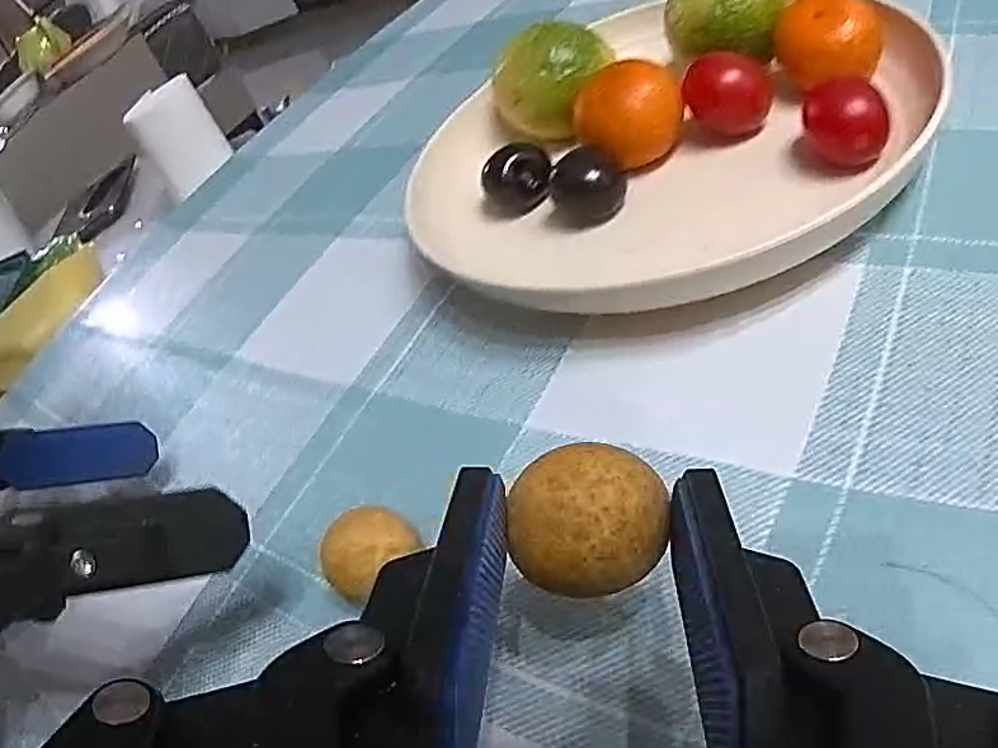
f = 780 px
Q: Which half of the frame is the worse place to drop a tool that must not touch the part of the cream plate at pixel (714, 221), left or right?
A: right
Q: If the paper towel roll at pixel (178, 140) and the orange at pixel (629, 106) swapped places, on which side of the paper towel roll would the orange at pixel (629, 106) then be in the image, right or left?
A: left
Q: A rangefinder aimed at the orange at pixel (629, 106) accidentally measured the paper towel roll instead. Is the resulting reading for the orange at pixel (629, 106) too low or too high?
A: too high
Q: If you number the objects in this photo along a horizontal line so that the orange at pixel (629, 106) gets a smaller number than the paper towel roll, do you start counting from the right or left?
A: right
